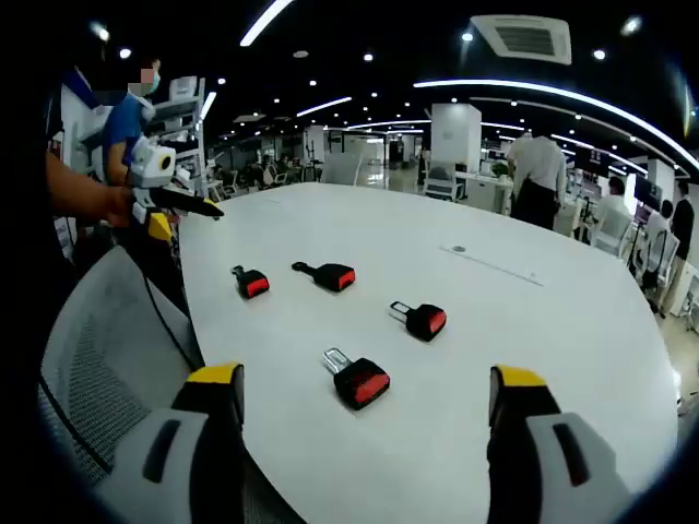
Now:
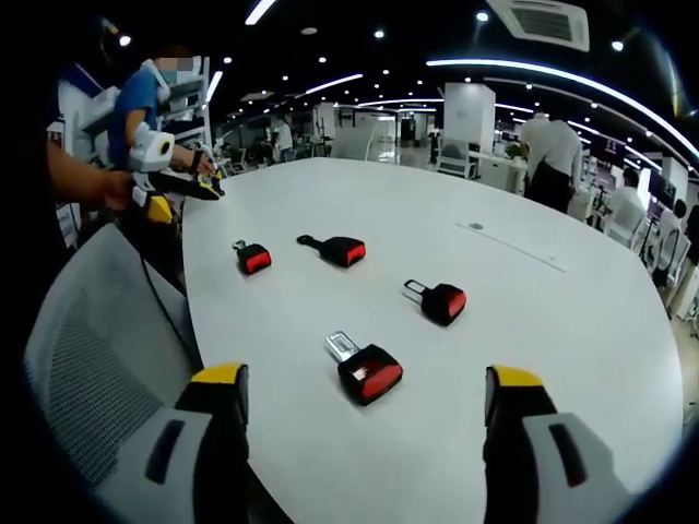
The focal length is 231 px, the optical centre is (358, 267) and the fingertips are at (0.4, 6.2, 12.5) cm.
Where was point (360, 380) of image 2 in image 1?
[353, 387]
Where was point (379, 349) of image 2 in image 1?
[369, 362]
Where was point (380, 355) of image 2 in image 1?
[370, 366]
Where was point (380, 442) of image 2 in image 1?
[373, 443]
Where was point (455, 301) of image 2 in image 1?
[436, 319]
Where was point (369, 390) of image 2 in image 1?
[361, 396]
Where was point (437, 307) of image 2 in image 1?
[420, 325]
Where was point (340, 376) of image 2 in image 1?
[335, 385]
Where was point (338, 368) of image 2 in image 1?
[333, 379]
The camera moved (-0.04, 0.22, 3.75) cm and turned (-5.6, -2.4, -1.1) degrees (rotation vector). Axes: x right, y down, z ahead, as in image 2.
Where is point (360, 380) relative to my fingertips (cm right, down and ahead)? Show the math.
Same point in image 1: (353, 387)
Lens distortion: too large to triangulate
Depth by eye ≈ 18.6 cm
Right of the camera ≈ 0.2 cm
Down from the camera ≈ 10.0 cm
Offset = (right, down, depth) - fingertips = (0.2, 10.0, 18.6) - (0.4, 6.2, 12.5) = (-0.2, 3.8, 6.1) cm
Would closing now pinch that exact spot? no
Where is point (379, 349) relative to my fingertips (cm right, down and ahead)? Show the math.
Same point in image 1: (369, 362)
Lens distortion: too large to triangulate
Depth by eye ≈ 21.4 cm
Right of the camera ≈ 2.0 cm
Down from the camera ≈ 8.1 cm
Offset = (right, down, depth) - fingertips = (2.0, 8.1, 21.4) - (0.4, 6.2, 12.5) = (1.6, 1.9, 8.9) cm
Would closing now pinch that exact spot? no
